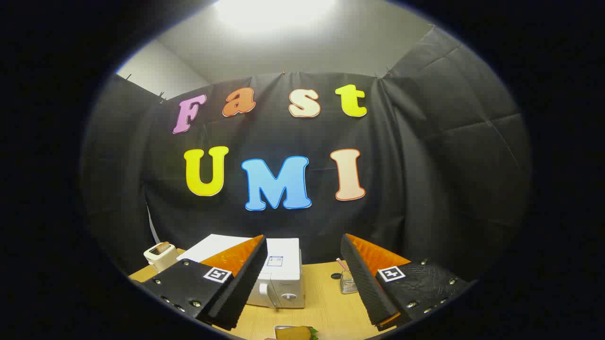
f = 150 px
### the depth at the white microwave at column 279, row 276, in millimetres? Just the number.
306

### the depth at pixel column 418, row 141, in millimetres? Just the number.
581

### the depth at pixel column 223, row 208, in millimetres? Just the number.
715

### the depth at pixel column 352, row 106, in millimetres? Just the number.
779

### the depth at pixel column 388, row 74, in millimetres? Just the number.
672

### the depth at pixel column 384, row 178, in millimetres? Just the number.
727

